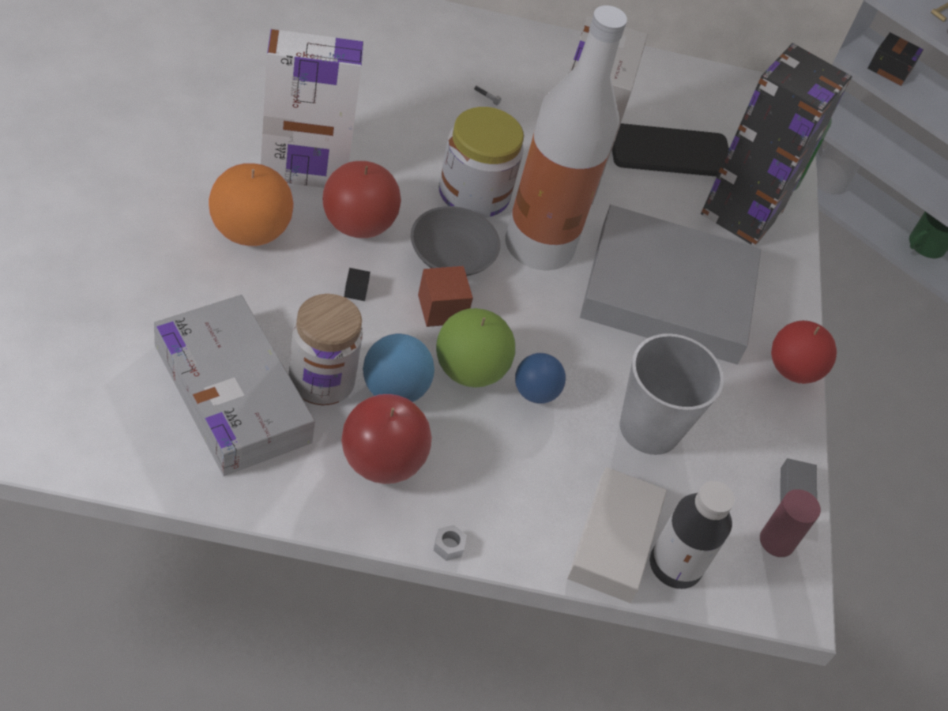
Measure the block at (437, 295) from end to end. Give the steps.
True span ~ 5.1 cm
Opposite edges: (420, 300), (469, 287)
Span in the image = sqrt((469 - 420)**2 + (300 - 287)**2) = 51 px
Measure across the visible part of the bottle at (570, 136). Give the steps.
True span ~ 7.4 cm
Opposite edges: (536, 126), (610, 148)
Span in the image = sqrt((610 - 536)**2 + (148 - 126)**2) = 77 px
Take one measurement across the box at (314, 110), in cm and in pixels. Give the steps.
True span ~ 9.0 cm
Opposite edges: (264, 104), (355, 116)
Span in the image = sqrt((355 - 264)**2 + (116 - 104)**2) = 92 px
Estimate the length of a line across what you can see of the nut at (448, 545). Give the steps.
True span ~ 3.2 cm
Opposite edges: (446, 560), (453, 524)
Span in the image = sqrt((453 - 446)**2 + (560 - 524)**2) = 37 px
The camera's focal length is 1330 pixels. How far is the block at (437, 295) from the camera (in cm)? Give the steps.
Distance = focal length * true span / span in the image = 1330 * 5.1 / 51 = 133.0 cm
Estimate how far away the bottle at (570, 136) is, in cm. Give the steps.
Distance = focal length * true span / span in the image = 1330 * 7.4 / 77 = 127.8 cm
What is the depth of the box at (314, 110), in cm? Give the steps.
Distance = focal length * true span / span in the image = 1330 * 9.0 / 92 = 130.1 cm
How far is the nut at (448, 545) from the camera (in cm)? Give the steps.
Distance = focal length * true span / span in the image = 1330 * 3.2 / 37 = 115.0 cm
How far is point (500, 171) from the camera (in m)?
1.354
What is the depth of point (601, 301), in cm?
132.7
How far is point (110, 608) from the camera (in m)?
1.984
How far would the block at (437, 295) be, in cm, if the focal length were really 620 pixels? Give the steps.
Distance = focal length * true span / span in the image = 620 * 5.1 / 51 = 62.0 cm
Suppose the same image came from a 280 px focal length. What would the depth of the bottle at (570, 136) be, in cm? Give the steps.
Distance = focal length * true span / span in the image = 280 * 7.4 / 77 = 26.9 cm
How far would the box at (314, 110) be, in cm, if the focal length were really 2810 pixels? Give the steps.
Distance = focal length * true span / span in the image = 2810 * 9.0 / 92 = 274.9 cm
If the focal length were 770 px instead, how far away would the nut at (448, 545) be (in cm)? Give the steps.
Distance = focal length * true span / span in the image = 770 * 3.2 / 37 = 66.6 cm
